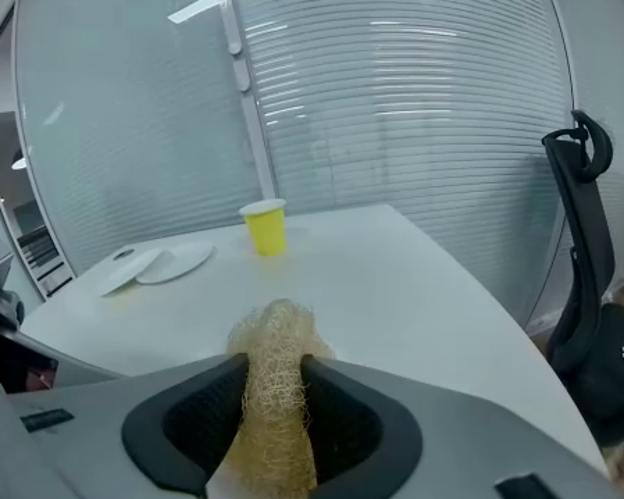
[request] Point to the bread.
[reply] I don't see any bread in this image.
[request] Tell me the distance from the camera to the scrubber. No need to be exact. Tell me briefly.
[reply] Close to 0.09 m.
[request] Quick sanity check: point x=300, y=124 more than 0.21 m out from the camera? Yes or no?
[reply] Yes
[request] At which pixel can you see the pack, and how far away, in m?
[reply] This photo doesn't show any pack.
